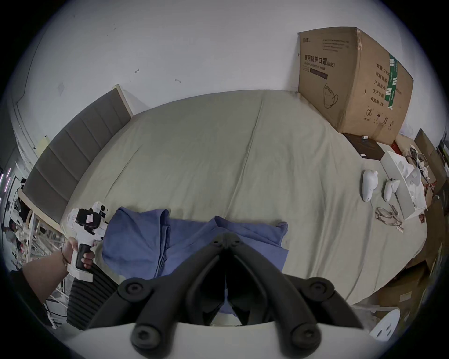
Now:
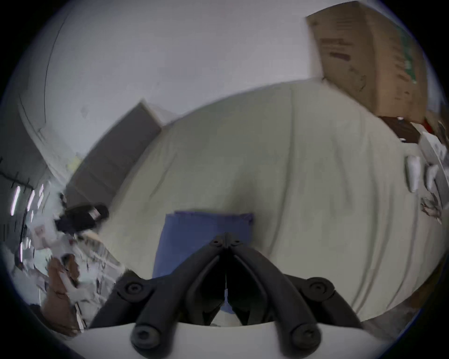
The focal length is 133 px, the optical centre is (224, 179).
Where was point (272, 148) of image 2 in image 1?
[229, 150]
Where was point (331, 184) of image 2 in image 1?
[278, 188]
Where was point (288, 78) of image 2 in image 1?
[262, 87]
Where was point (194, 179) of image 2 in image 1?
[152, 172]
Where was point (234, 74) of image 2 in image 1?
[211, 74]
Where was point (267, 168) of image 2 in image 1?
[220, 168]
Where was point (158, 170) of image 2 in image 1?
[121, 161]
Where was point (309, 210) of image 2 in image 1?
[253, 209]
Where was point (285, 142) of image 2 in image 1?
[242, 146]
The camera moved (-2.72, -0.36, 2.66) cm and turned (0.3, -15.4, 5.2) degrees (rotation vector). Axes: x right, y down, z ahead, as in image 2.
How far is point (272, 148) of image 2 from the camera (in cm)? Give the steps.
Match in image 1: (229, 150)
Lens distortion: small
Corrected for the turn = (229, 150) rotated by (-0.3, 15.4, -5.2) degrees = (263, 147)
Disparity in x = 263 − 272 = -9 px, too small to triangulate
Estimated depth ≈ 36.5 cm
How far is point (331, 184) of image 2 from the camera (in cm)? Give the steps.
Match in image 1: (278, 188)
Lens distortion: too large to triangulate
Estimated depth ≈ 22.7 cm
